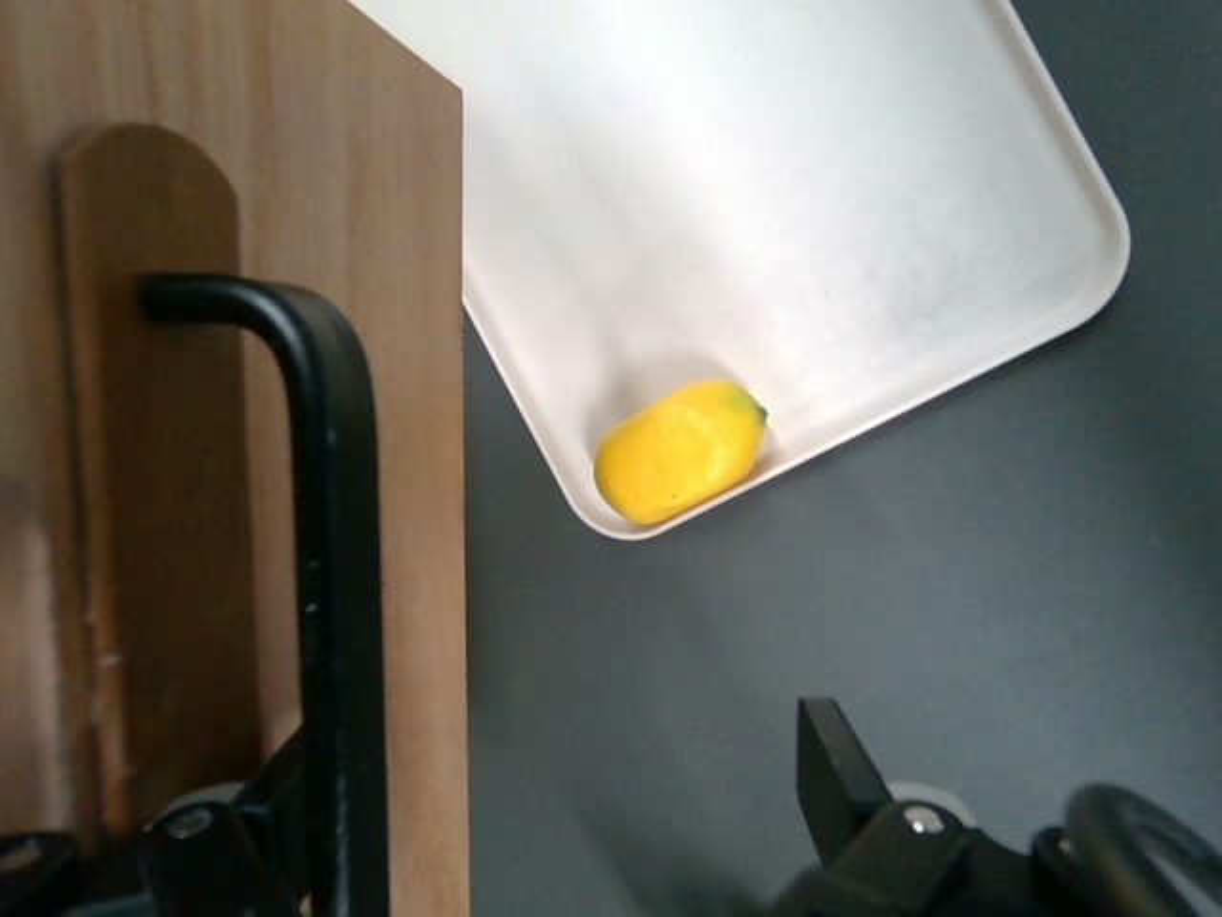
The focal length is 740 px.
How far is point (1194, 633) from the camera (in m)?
0.311
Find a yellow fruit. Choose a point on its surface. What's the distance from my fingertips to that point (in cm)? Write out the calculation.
Where the fingertips would meet: pixel (574, 712), depth: about 15.5 cm
Yellow fruit: pixel (678, 451), depth: about 31.5 cm
Forward = object depth - fingertip depth = 31.5 - 15.5 = 16.0 cm
Right of the fingertips: about 3.5 cm
Down from the fingertips: about -5.6 cm
Straight-line distance = sqrt(forward^2 + right^2 + down^2) = sqrt(16.0^2 + 3.5^2 + (-5.6)^2) = 17.3 cm
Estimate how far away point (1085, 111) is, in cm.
29.6
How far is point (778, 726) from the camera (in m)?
0.369
